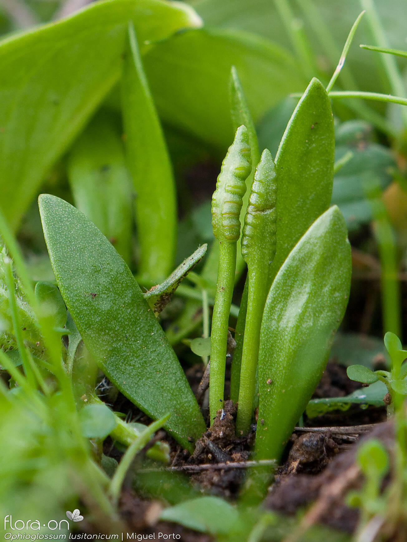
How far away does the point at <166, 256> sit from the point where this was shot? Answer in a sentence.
The camera sees the point at <166, 256> at a depth of 71 millimeters.
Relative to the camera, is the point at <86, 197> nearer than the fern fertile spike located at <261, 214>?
no
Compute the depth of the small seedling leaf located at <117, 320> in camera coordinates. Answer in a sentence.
The distance between the lens and the small seedling leaf located at <117, 320> is 55 millimeters.
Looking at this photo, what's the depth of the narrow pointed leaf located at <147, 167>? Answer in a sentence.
From where the picture was taken, the narrow pointed leaf located at <147, 167> is about 71 millimeters away.
